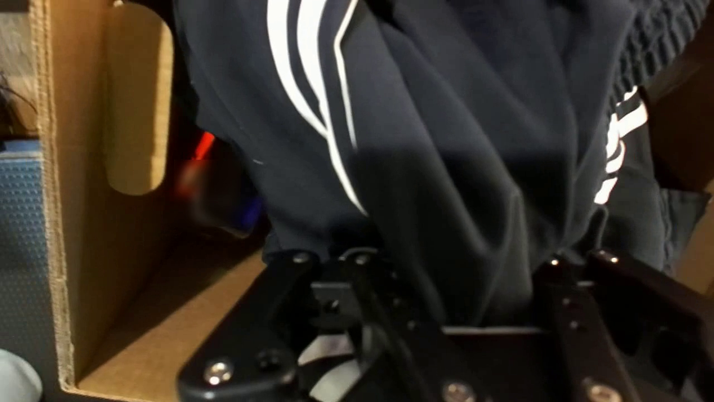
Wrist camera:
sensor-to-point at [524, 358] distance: 8.8 centimeters.
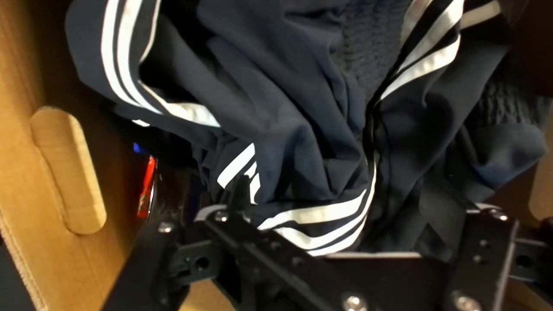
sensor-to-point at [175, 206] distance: 34.4 centimeters.
